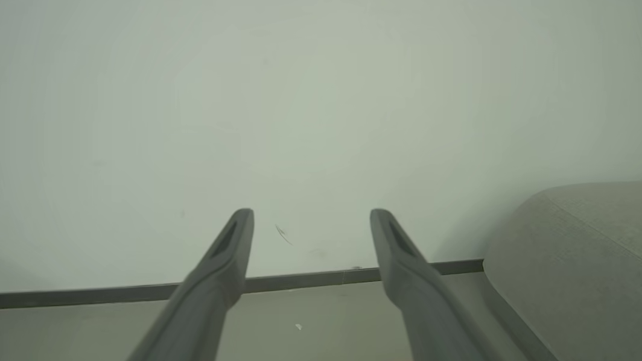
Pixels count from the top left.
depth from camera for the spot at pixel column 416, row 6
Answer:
From the look of it, the spot at pixel column 416, row 6 is 47 centimeters from the camera.
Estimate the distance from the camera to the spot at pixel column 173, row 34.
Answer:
The estimated depth of the spot at pixel column 173, row 34 from the camera is 43 centimeters.
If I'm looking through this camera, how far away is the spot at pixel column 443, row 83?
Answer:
Along the camera's viewing axis, the spot at pixel column 443, row 83 is 54 centimeters out.
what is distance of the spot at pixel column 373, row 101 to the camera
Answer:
The camera sees the spot at pixel column 373, row 101 at a depth of 53 centimeters.
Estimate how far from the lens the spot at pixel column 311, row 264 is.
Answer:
Seen from the camera, the spot at pixel column 311, row 264 lies at a depth of 69 centimeters.
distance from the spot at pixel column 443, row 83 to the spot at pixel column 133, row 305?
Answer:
The Euclidean distance from the spot at pixel column 443, row 83 to the spot at pixel column 133, row 305 measures 79 centimeters.
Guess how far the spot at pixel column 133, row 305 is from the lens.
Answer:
From where the picture was taken, the spot at pixel column 133, row 305 is about 62 centimeters away.
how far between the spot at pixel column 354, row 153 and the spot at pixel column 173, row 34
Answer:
A straight line from the spot at pixel column 354, row 153 to the spot at pixel column 173, row 34 would be 35 centimeters long.
